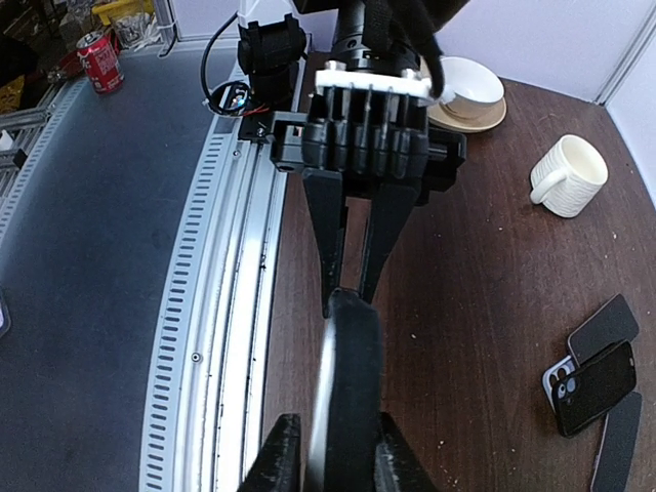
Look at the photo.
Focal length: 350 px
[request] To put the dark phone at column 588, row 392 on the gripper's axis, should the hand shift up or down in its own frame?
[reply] down
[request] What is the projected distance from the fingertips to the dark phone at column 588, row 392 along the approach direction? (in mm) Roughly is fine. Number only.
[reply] 153
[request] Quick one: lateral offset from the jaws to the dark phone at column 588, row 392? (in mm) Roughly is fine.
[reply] 304 right
